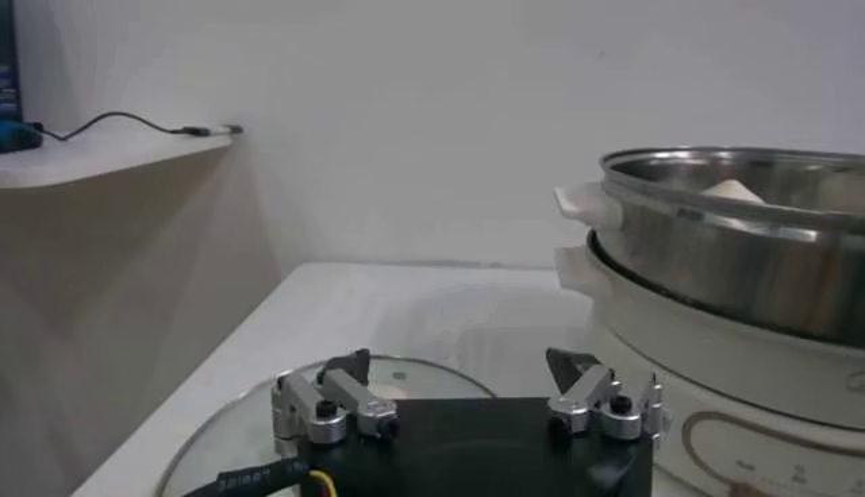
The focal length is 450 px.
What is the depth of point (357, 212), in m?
0.721
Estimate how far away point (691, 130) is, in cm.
63.0
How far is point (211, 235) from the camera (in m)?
0.758
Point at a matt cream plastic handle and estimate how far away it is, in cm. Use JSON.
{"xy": [587, 205], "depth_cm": 34.2}
